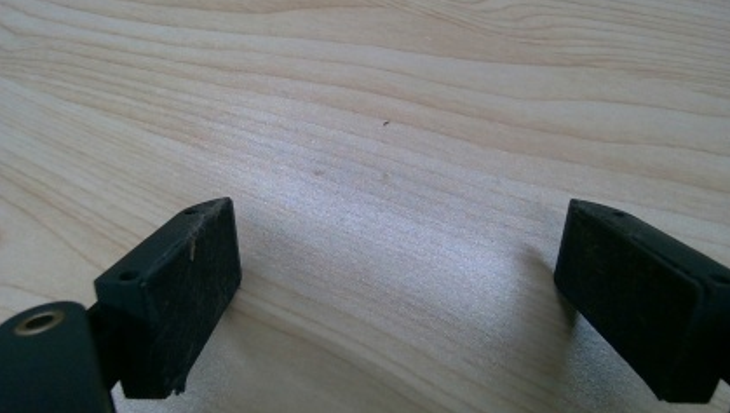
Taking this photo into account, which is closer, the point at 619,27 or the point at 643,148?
the point at 643,148

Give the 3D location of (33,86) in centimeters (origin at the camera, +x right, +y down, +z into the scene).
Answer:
(-11.4, -4.2, 13.0)

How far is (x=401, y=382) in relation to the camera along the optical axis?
8.9cm

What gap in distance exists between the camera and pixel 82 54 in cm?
13.7

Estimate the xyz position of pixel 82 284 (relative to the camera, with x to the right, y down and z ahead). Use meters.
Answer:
(-0.074, 0.021, 0.099)

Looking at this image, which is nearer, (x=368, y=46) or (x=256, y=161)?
(x=256, y=161)

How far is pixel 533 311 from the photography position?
96mm

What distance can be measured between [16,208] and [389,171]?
0.109 m

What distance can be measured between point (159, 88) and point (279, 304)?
0.290ft

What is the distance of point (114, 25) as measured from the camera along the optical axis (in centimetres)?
14.4

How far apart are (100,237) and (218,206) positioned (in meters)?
0.048

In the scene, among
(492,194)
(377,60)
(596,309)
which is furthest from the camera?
(377,60)

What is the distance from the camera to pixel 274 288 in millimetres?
99

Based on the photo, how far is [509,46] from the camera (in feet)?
0.456

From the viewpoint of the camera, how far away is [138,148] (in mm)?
118

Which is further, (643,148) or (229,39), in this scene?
(229,39)

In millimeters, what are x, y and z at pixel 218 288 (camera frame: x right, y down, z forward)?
(-31, 17, 80)

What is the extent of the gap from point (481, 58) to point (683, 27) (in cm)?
8.2

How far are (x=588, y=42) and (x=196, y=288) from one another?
15.4cm

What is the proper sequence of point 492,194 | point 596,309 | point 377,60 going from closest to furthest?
point 596,309 → point 492,194 → point 377,60

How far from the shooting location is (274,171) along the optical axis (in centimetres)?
11.5

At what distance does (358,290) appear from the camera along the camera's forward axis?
0.099 metres

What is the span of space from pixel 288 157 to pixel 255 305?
0.045 m
